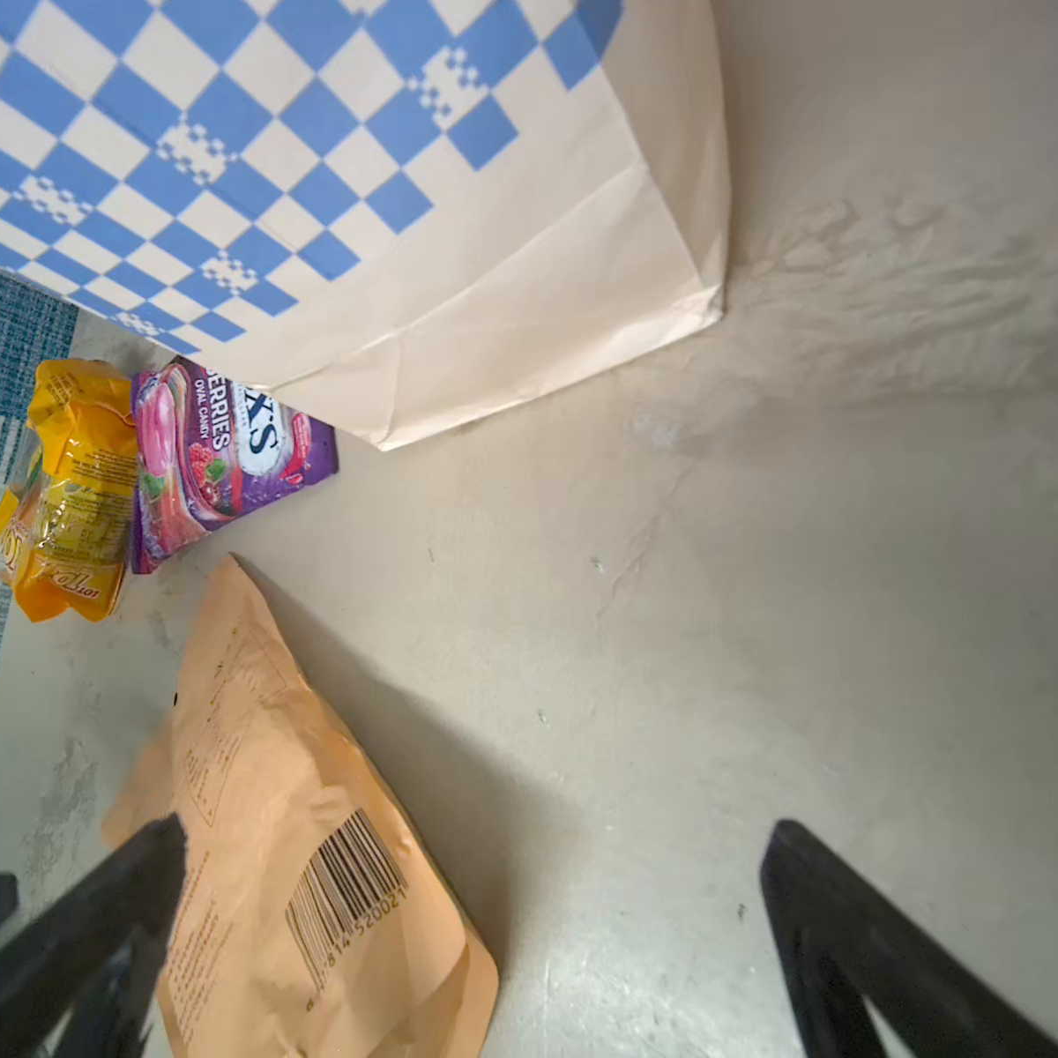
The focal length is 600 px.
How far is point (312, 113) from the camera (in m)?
0.12
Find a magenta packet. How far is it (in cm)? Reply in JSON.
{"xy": [232, 450], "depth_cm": 33.1}
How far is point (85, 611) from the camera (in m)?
0.43
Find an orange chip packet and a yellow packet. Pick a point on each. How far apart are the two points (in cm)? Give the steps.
Orange chip packet: pixel (326, 945), depth ≈ 18.4 cm
Yellow packet: pixel (62, 519), depth ≈ 39.5 cm
Difference in the image plane ≈ 25.9 cm
Depth difference = 39.5 − 18.4 = 21.1 cm
Straight-line distance = √(difference in the image plane² + depth difference²) = √(25.9² + 21.1²) = 33.4 cm
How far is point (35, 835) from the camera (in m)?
0.45
